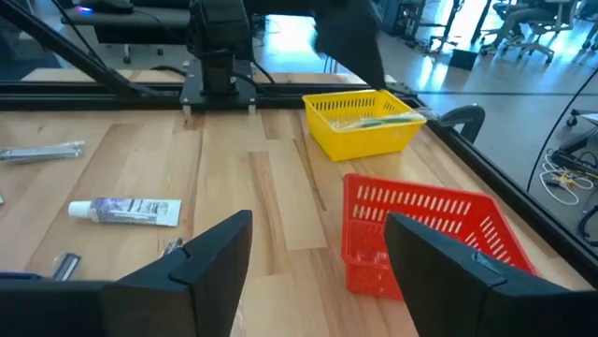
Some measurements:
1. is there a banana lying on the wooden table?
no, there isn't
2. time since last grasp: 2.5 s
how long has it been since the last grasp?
it's been 2.5 seconds since the last grasp.
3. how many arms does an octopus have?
an octopus has eight arms.
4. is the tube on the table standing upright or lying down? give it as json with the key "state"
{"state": "lying down"}
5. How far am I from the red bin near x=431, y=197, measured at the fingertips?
Measured from the fingertips, the red bin near x=431, y=197 is 24.3 centimetres away.
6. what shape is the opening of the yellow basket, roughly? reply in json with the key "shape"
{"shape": "rectangle"}
